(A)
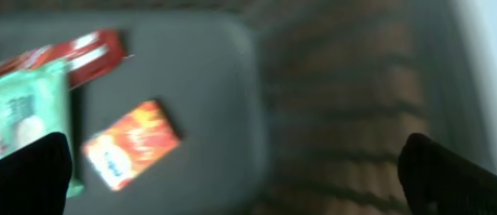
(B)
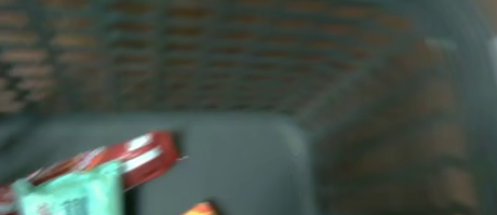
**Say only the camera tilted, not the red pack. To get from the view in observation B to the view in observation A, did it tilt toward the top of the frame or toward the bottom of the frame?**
Toward the bottom of the frame

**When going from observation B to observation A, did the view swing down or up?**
Down

